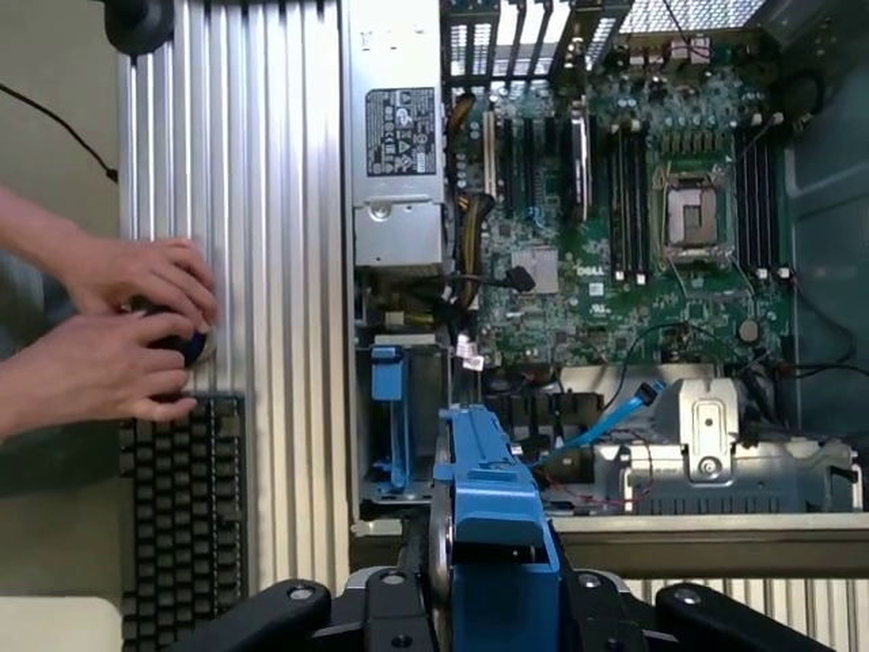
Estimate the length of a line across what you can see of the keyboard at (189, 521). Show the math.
True size ≈ 11.0 cm
Edges: (133, 522), (243, 521)
Apparent size = √((243 − 133)² + (522 − 521)²) = 110 px
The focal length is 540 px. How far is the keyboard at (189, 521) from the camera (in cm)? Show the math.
Depth = focal length × true size ÷ apparent size = 540 × 11.0 ÷ 110 = 54.0 cm
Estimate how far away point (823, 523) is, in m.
0.37
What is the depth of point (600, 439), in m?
0.46
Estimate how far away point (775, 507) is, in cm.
43.9
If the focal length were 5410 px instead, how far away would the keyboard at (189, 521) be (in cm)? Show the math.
Depth = focal length × true size ÷ apparent size = 5410 × 11.0 ÷ 110 = 541.0 cm
